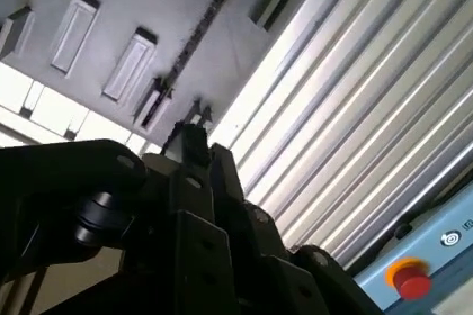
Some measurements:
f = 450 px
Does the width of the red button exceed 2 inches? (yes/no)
no

